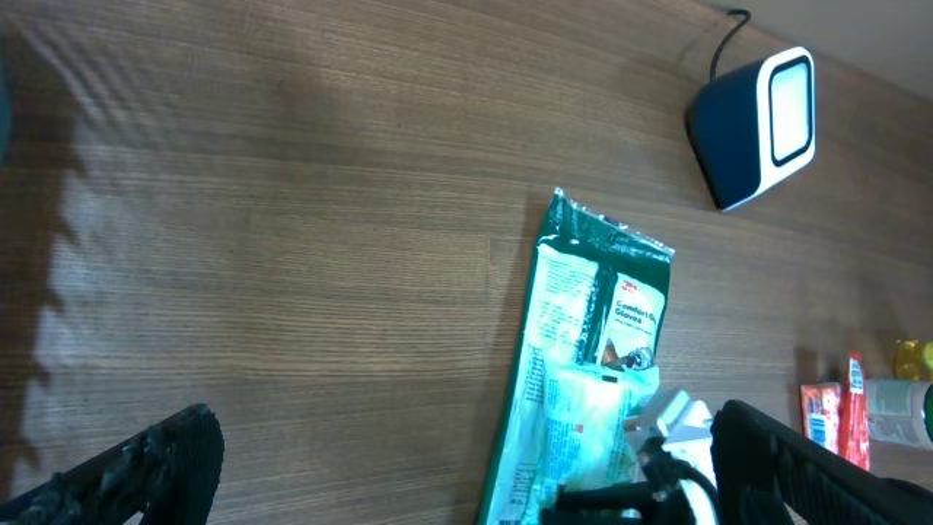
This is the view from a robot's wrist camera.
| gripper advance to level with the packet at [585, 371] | 20cm. |
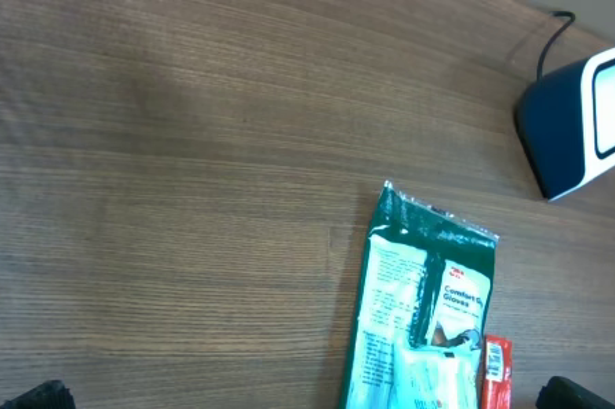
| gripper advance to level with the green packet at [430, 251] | 26cm. |
